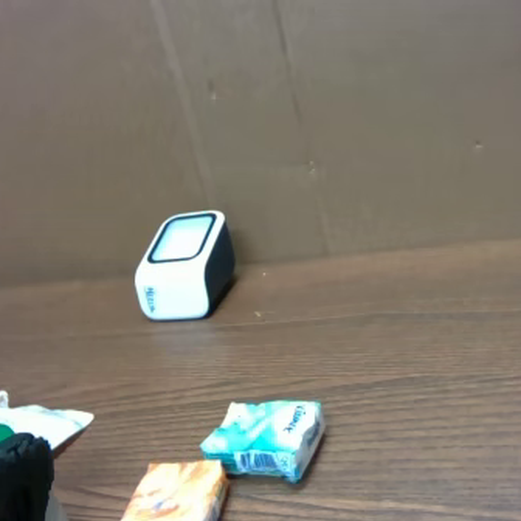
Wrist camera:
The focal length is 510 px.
the teal packet at x=264, y=441 - width (centimetres): 4.7
the teal packet at x=264, y=441 longest visible dimension (centimetres): 7.5
